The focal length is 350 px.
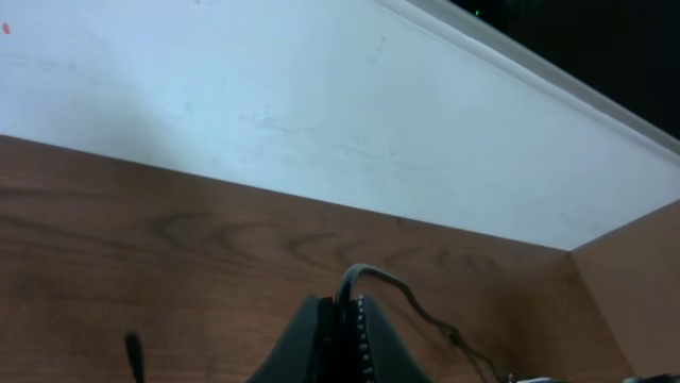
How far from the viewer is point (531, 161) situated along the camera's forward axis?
0.64 metres

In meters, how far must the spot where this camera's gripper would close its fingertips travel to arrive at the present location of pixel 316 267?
0.48

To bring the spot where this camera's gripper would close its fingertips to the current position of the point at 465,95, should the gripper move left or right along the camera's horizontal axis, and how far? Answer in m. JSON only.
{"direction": "right", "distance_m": 0.177}

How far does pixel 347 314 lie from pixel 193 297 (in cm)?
42.3

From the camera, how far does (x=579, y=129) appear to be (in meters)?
0.58

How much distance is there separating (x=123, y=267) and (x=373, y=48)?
0.41 metres

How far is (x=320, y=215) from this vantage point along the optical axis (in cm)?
63.1

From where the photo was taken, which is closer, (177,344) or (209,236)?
(177,344)

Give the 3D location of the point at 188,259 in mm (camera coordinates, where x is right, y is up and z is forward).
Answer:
(-211, -92, 471)

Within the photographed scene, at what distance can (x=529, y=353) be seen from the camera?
695 mm

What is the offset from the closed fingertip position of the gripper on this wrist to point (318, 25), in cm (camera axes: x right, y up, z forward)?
(-2.6, 21.9, 28.6)

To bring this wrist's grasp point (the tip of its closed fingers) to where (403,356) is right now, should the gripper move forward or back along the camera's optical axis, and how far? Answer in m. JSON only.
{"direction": "back", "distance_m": 0.032}

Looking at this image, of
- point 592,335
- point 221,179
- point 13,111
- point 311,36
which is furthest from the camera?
point 592,335

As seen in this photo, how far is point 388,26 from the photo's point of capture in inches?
15.46

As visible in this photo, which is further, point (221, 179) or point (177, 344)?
point (221, 179)

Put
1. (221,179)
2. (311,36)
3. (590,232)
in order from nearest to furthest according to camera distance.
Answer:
(311,36) → (221,179) → (590,232)

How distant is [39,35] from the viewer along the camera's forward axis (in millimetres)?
351

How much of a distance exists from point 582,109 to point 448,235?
0.36m

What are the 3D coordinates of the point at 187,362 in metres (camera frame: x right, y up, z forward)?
(-0.182, -0.199, 0.402)

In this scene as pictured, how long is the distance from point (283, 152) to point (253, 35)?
0.19 m

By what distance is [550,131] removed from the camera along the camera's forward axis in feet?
1.90

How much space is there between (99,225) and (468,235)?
0.72m

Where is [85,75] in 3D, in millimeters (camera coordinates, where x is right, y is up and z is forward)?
(-295, 134, 391)

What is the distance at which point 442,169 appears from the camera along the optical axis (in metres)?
0.62

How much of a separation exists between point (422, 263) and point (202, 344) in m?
0.43

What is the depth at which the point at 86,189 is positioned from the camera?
0.46 metres

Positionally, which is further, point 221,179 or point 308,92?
point 221,179
